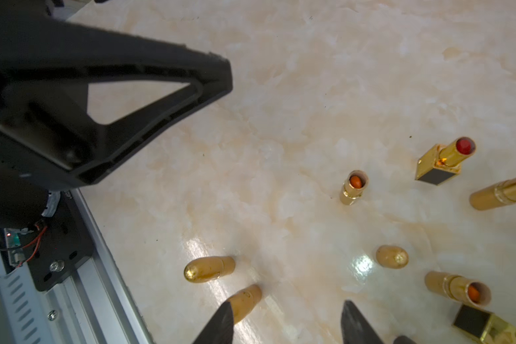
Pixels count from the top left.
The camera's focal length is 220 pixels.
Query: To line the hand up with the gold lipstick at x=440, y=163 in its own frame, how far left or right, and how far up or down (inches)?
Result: The gripper should go 5.3 inches to the right and 0.8 inches up.
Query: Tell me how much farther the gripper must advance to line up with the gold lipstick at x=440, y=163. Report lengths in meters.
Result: 0.123 meters along the approach axis.
